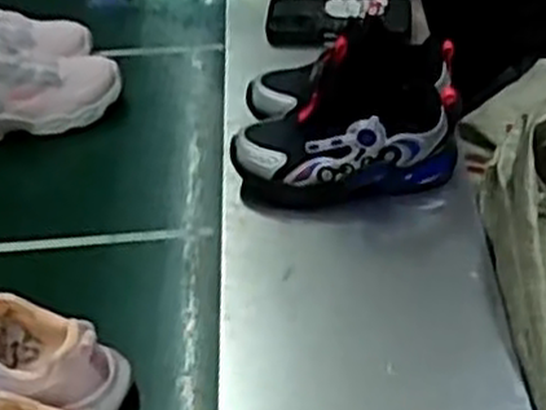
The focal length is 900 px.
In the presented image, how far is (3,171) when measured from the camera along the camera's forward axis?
1.042 m

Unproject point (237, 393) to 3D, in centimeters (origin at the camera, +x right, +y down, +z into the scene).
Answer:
(-2.7, 14.6, 69.9)

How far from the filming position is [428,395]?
2.225 ft

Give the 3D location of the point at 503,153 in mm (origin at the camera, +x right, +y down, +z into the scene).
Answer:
(209, -47, 795)

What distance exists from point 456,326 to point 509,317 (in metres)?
0.046

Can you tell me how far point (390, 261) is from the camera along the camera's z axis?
0.818m

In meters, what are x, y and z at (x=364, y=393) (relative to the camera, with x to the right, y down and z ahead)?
(0.070, 0.147, 0.688)

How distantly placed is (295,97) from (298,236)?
0.138 m

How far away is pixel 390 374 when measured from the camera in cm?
69.4

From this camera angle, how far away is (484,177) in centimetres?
83.7

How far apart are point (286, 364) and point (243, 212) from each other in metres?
0.189

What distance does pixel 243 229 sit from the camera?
0.836 meters

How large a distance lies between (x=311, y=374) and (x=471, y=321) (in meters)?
0.140

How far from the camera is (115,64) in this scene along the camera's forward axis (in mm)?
1028

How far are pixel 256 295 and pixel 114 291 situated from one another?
0.439ft

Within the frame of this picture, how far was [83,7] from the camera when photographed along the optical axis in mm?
1242

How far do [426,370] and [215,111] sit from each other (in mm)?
424

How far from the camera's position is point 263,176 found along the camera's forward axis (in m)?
0.836
